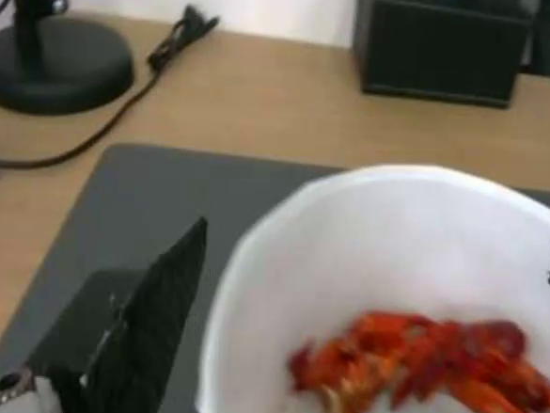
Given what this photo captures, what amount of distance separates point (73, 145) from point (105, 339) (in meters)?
0.415

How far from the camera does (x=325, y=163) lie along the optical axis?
46.2 cm

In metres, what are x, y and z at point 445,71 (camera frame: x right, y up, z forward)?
(0.210, 0.125, 0.547)

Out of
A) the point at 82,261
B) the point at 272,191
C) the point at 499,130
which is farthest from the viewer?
the point at 499,130

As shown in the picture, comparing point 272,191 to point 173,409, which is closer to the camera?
point 173,409

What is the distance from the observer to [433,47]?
1.757ft

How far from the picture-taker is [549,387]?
24.1 cm

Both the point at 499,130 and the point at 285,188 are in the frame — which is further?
the point at 499,130

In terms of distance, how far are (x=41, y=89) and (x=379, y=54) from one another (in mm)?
359

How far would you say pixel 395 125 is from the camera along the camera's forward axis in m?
0.520

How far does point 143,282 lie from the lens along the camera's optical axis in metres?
0.100

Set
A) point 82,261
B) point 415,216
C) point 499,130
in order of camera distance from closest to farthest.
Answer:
1. point 415,216
2. point 82,261
3. point 499,130

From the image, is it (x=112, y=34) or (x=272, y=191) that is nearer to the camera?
(x=272, y=191)

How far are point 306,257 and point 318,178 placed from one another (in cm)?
19.3

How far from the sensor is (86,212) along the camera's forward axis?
399 millimetres

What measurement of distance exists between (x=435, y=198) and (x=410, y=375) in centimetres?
8.4

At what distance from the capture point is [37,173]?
0.434m

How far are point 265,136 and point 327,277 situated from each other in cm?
24.1

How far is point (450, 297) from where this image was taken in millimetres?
280

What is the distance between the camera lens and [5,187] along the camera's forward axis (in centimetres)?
42.0

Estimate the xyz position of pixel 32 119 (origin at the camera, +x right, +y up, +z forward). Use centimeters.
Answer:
(-23.5, 6.3, 49.3)

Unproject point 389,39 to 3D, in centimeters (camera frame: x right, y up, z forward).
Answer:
(13.6, 14.8, 53.5)

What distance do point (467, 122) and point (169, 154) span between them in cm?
34.3
